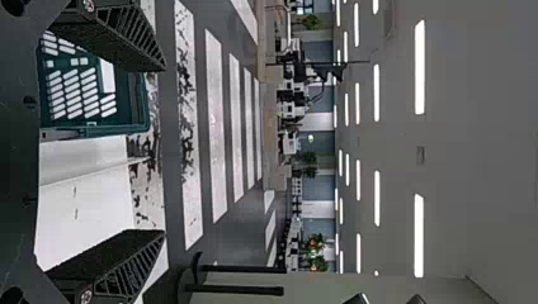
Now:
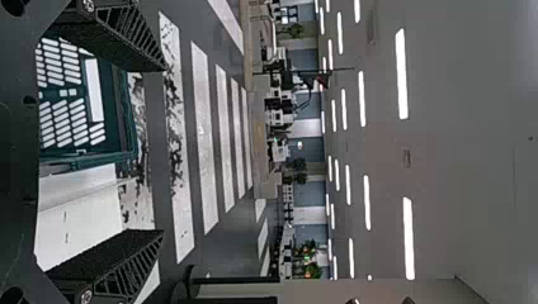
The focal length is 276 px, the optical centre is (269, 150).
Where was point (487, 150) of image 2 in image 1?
[508, 148]
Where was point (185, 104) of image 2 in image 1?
[198, 92]
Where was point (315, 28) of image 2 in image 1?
[331, 20]
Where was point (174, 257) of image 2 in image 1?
[183, 244]
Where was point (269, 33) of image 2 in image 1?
[284, 23]
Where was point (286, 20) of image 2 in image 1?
[301, 11]
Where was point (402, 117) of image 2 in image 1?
[418, 112]
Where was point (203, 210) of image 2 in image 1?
[212, 200]
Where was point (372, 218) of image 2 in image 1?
[381, 214]
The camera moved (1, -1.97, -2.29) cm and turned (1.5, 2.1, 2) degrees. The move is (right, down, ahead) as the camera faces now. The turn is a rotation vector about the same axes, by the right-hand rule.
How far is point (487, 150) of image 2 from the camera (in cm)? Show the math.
In image 1: (508, 148)
Lens distortion: small
Corrected for the turn = (508, 148) rotated by (-1.5, -2.1, -2) degrees = (491, 147)
Shift in x = 491 − 487 = 4 px, too small to triangulate
Depth ≈ 225.4 cm
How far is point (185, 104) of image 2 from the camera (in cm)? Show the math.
In image 1: (198, 92)
Lens distortion: small
Corrected for the turn = (198, 92) rotated by (-1.5, -2.1, -2) degrees = (186, 102)
Shift in y = 102 − 104 = -2 px, too small to triangulate
Depth ≈ 284.9 cm
